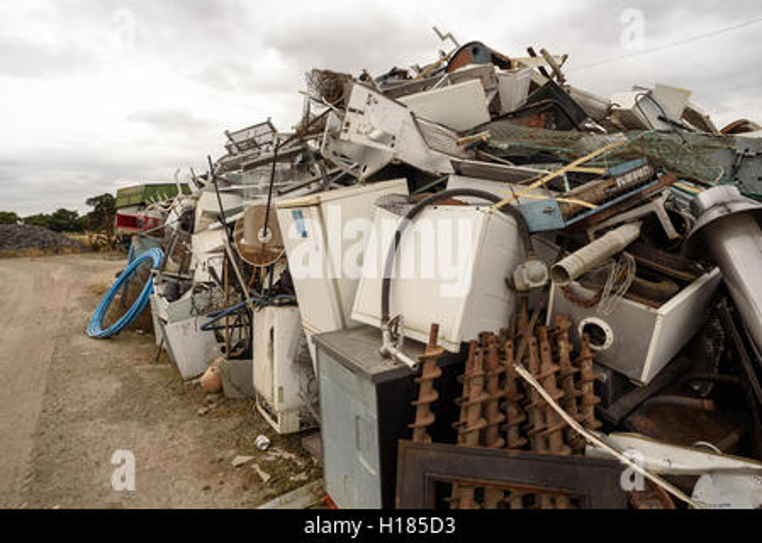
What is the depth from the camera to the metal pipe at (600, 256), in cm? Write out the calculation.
Edges: (551, 279), (641, 226)
Actual size parallel to the image plane ~ 42.3 cm
Size in the image = sqrt((641 - 551)**2 + (279 - 226)**2) = 104 px
Focal length ~ 400 px
Distance = focal length * actual size / size in the image = 400 * 42.3 / 104 = 162.7 cm
